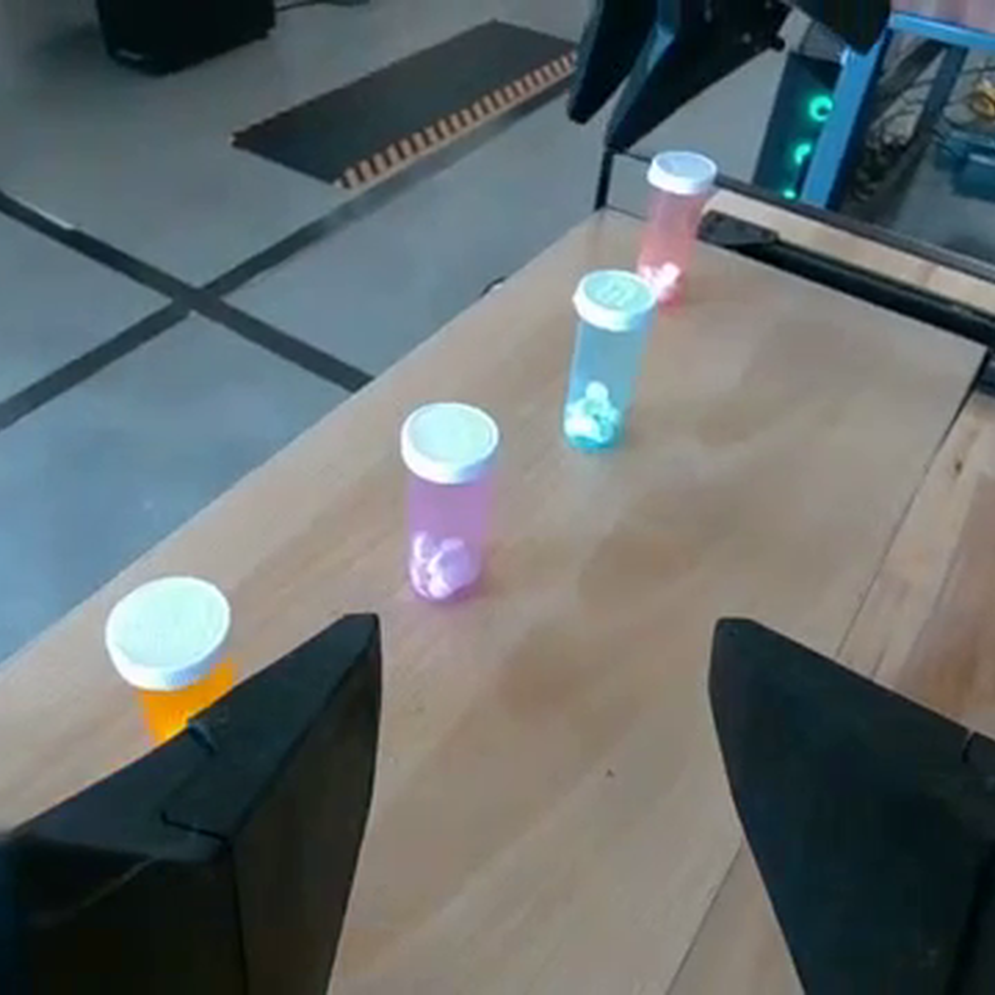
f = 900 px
A vertical partition drawn in the image halfway between the pink bottle located at (449, 429) and the white cap located at (172, 617) splits the picture in two. Which part holds the white cap located at (172, 617): left or right?
Answer: left
If the pink bottle located at (449, 429) were packed so it is in the same image column as the white cap located at (172, 617), would that mean pushing it right?
Answer: no
